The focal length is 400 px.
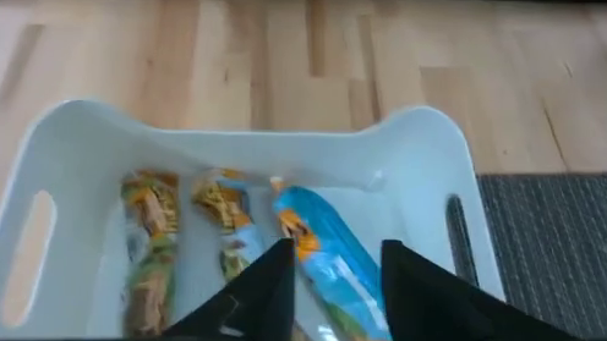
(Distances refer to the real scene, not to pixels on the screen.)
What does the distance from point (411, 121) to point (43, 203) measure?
18.7 centimetres

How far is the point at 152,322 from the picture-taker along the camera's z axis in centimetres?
17.7

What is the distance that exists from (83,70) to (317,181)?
194 millimetres

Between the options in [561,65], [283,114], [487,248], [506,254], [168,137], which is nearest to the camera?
[487,248]

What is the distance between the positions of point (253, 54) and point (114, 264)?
0.604 feet

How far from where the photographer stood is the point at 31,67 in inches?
11.37

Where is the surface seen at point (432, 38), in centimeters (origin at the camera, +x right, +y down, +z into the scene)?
(10.8, -11.1, 33.8)

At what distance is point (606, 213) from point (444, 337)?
0.27 metres

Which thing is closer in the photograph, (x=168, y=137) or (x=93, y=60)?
(x=168, y=137)

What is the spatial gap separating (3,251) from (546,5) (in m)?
0.45

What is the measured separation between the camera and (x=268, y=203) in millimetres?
233

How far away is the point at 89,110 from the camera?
0.611 ft

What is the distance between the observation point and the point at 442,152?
19.3cm

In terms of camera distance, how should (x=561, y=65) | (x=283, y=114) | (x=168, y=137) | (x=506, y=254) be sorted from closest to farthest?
1. (x=168, y=137)
2. (x=506, y=254)
3. (x=283, y=114)
4. (x=561, y=65)

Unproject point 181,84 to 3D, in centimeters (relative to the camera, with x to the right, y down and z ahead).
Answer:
(-9.0, -6.3, 29.3)

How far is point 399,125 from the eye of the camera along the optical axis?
0.20 m

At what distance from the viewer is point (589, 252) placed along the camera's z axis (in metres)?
0.25

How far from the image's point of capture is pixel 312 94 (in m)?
0.30

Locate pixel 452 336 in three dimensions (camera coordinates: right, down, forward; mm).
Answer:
(24, 27, 64)

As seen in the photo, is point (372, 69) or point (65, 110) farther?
point (372, 69)

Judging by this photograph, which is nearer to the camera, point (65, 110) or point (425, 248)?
point (65, 110)

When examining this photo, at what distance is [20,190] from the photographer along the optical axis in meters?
0.16

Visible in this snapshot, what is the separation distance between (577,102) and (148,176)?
0.32 m
